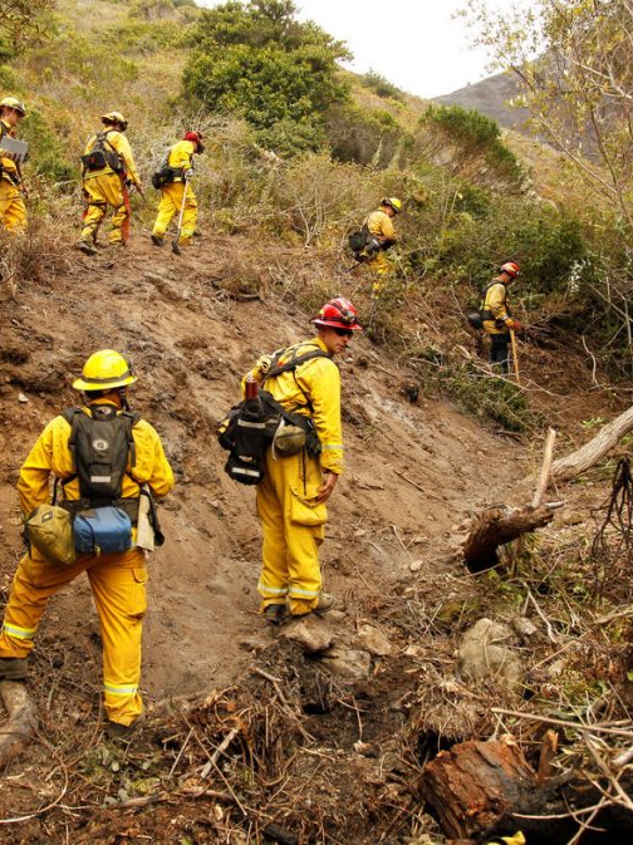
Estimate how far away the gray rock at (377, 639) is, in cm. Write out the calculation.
Opposite edges: (357, 627), (391, 654)
Actual size: about 28.1 cm
Apparent size = sqrt((391 - 357)^2 + (654 - 627)^2) = 43 px
Focal length: about 830 px
Depth = focal length * actual size / apparent size = 830 * 28.1 / 43 = 542.4 cm
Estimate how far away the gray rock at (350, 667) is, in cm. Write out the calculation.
Opposite edges: (321, 662), (372, 662)
Actual size: about 30.8 cm
Apparent size = 372 - 321 = 51 px
Depth = focal length * actual size / apparent size = 830 * 30.8 / 51 = 501.3 cm
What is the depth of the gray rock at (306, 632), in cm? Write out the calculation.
Opposite edges: (286, 620), (332, 648)
Actual size: about 33.7 cm
Apparent size = sqrt((332 - 286)^2 + (648 - 620)^2) = 54 px
Depth = focal length * actual size / apparent size = 830 * 33.7 / 54 = 518.0 cm
